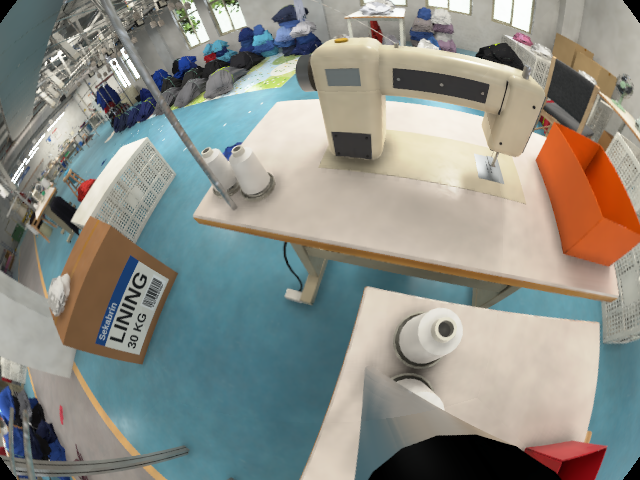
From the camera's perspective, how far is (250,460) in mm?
755

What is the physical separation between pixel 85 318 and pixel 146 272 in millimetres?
497

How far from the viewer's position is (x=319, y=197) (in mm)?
480

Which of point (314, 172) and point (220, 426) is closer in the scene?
point (314, 172)

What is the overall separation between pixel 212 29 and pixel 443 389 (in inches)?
290.62

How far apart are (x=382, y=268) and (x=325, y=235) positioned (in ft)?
1.548

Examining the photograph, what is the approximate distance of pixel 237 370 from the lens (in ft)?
3.352

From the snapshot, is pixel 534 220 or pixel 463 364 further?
pixel 534 220

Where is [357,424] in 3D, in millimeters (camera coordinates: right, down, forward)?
(54, 267, 261)

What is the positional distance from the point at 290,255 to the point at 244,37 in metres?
5.147

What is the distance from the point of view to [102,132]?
5824 mm

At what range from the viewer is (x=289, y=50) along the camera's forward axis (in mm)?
3448

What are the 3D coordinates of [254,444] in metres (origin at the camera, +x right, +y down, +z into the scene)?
(-0.323, 1.010, 0.804)

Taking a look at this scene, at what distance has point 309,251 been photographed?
35.60 inches

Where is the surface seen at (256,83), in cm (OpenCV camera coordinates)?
(-97.8, -240.9, 293.4)

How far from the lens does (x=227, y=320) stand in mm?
1173

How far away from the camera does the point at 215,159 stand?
1.510 feet

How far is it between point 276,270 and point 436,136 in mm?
1035

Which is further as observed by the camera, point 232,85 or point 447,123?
point 232,85

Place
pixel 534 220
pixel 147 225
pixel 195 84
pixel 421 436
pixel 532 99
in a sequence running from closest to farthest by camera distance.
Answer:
pixel 421 436
pixel 532 99
pixel 534 220
pixel 147 225
pixel 195 84

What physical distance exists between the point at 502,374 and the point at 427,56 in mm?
527

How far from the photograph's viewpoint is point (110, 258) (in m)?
0.890

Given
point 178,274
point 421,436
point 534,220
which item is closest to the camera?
point 421,436
